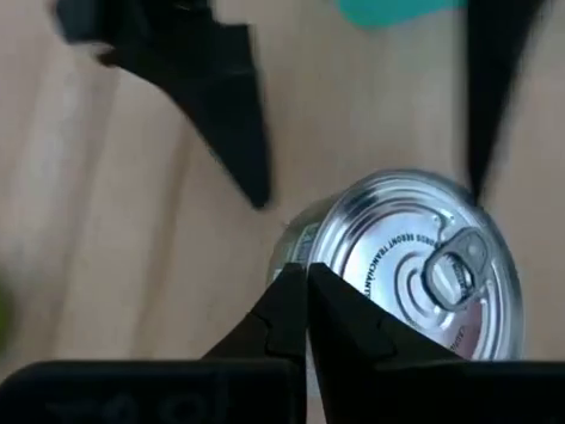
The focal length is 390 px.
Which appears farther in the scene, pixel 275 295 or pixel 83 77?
pixel 83 77

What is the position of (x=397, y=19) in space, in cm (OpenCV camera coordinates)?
(5.9, -9.9, 20.1)

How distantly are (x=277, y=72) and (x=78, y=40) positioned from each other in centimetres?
9.9

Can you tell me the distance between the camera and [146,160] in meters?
0.194

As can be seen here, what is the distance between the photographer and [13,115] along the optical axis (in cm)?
20.7

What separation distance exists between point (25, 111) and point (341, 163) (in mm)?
174

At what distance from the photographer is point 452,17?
0.661 ft

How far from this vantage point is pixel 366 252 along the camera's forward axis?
4.70 inches

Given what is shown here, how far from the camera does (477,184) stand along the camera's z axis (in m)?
0.100

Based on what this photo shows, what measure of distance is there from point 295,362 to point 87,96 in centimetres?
20.4

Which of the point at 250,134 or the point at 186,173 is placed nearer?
the point at 250,134

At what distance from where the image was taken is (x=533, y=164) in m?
0.180

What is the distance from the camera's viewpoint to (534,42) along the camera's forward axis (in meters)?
0.195

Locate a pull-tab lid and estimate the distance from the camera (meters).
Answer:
[421, 283], 0.122 meters

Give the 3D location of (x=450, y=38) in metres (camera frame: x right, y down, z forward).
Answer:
(0.085, -0.087, 0.199)

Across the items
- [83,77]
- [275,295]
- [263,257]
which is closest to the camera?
[275,295]

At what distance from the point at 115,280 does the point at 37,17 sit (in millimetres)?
168

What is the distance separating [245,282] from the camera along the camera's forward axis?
0.176 m
